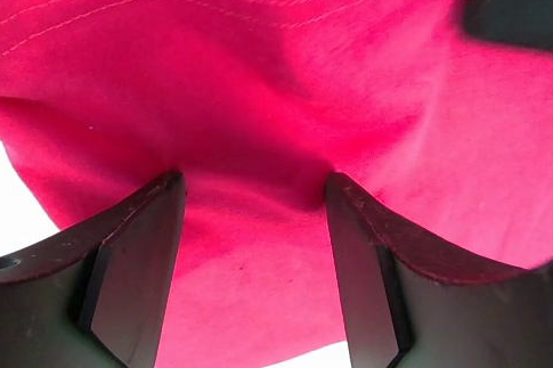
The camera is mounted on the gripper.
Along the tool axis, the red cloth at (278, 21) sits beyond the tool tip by 0.6 in.
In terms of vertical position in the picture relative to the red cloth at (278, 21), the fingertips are further down.
